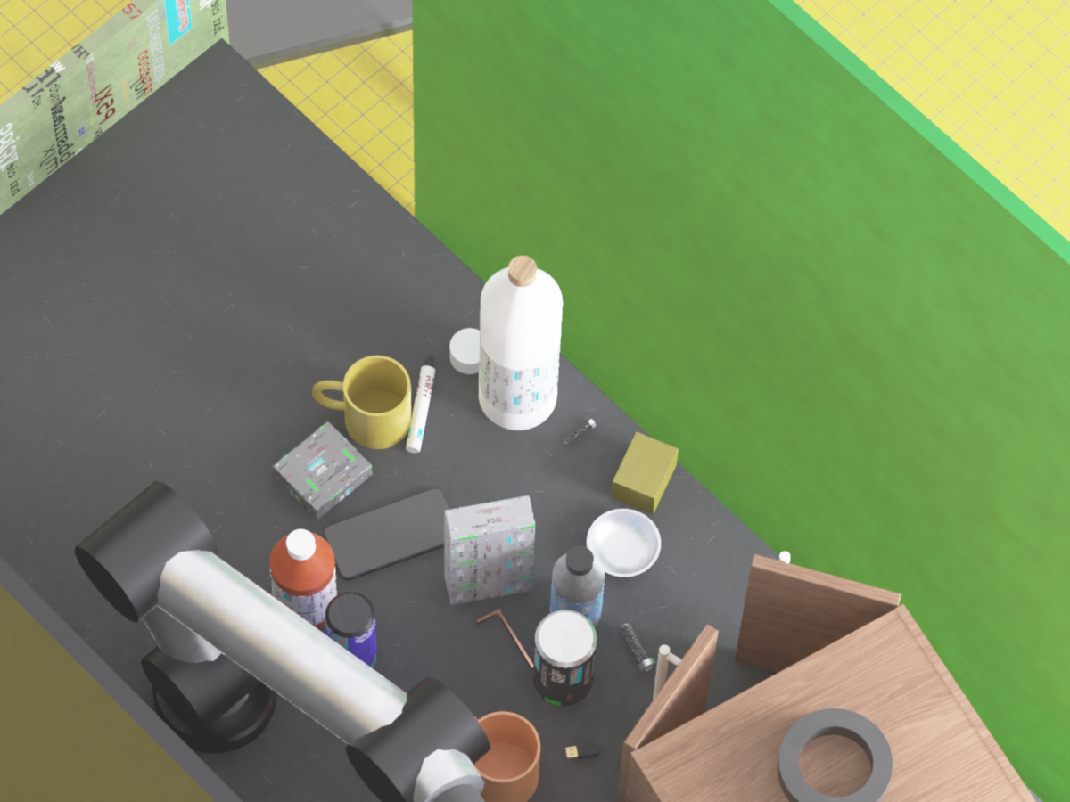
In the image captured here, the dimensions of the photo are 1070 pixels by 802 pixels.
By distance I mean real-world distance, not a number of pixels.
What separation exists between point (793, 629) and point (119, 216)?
3.106ft

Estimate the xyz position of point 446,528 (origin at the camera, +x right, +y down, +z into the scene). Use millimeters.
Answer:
(-95, 137, 4389)

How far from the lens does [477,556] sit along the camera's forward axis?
14.466 feet

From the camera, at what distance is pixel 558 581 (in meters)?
4.414

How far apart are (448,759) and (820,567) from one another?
4.433 feet

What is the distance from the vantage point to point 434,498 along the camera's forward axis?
4.563m

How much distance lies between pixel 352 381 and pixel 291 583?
11.28 inches

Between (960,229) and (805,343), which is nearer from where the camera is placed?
(960,229)

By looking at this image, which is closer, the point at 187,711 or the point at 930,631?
the point at 187,711

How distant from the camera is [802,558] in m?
5.464

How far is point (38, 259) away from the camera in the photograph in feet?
15.391

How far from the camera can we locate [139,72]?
4.726 meters

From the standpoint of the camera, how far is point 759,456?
533.9cm

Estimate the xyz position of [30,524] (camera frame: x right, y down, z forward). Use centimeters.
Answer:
(-55.9, 13.7, 454.8)

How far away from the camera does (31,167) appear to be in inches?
184.67

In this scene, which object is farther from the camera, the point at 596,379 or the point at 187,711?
the point at 596,379

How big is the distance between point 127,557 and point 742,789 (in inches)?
26.50

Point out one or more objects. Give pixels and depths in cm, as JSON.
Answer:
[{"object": "mug", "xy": [509, 758], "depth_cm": 443.7}, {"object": "block", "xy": [644, 473], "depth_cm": 454.2}]
